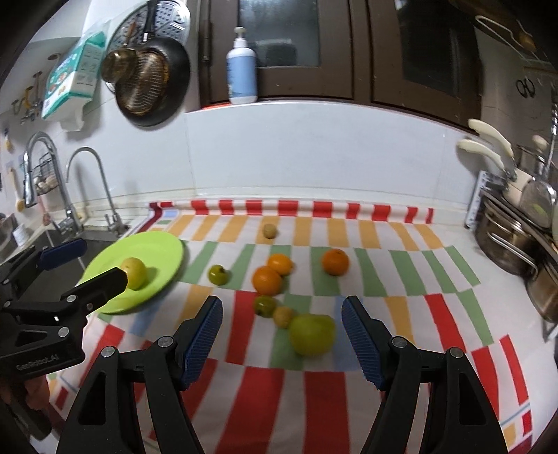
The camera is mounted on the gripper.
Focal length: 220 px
Operator: Which of the fruit at (x=311, y=334) and pixel (x=446, y=170) is at the front, depth-wise?
Robot: fruit at (x=311, y=334)
Operator: what is distance of pixel (x=394, y=210) to the camera
(in inches)
Robot: 17.1
Operator: Which would the camera see as farther away: pixel (x=263, y=220) or pixel (x=260, y=108)?
Robot: pixel (x=263, y=220)
Operator: Which one is closer up, pixel (x=446, y=247) or pixel (x=167, y=301)?
Robot: pixel (x=167, y=301)
